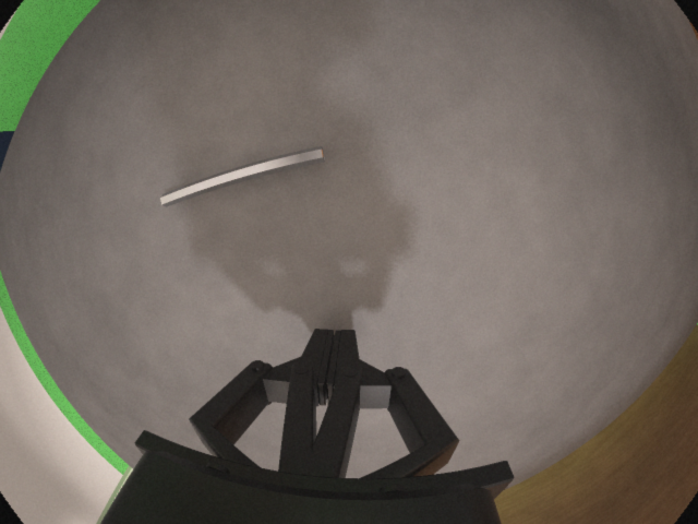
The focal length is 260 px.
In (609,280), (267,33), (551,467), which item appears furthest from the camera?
(551,467)

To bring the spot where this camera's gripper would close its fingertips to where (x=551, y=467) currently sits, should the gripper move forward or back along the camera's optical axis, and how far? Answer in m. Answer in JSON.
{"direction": "forward", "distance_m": 0.127}

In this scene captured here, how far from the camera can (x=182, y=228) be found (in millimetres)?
97

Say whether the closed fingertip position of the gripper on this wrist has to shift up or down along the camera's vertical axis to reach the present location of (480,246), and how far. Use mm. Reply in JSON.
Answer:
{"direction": "up", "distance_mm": 40}

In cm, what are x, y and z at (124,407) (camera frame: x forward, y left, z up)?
(14.3, 19.9, -12.9)

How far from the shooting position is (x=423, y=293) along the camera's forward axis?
0.345 ft

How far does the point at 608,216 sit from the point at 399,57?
0.138 metres

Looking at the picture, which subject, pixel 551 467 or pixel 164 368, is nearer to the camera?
pixel 164 368

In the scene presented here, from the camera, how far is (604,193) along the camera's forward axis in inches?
3.49

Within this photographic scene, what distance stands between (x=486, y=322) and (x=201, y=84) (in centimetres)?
16.7

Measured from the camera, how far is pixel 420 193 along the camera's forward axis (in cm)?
9.3

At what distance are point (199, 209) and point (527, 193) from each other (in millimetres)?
140

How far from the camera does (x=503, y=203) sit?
9.3 cm

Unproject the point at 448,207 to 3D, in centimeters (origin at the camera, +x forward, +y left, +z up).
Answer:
(9.4, -3.9, 2.1)

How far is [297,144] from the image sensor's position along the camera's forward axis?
3.45 inches

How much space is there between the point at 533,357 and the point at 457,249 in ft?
0.297

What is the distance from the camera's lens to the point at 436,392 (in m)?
0.123

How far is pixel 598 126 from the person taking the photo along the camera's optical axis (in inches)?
3.06

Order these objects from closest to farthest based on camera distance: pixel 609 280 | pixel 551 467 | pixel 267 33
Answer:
pixel 267 33 < pixel 609 280 < pixel 551 467

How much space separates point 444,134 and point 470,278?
0.060m

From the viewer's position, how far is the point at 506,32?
6.8 centimetres

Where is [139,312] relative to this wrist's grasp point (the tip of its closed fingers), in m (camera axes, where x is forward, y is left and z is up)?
(0.004, 0.112, 0.005)

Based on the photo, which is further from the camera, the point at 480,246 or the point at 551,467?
the point at 551,467

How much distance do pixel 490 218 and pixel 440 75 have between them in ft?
0.201

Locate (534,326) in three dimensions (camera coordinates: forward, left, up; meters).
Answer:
(0.112, -0.100, -0.035)

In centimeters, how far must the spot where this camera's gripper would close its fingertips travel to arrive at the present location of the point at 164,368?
11.4
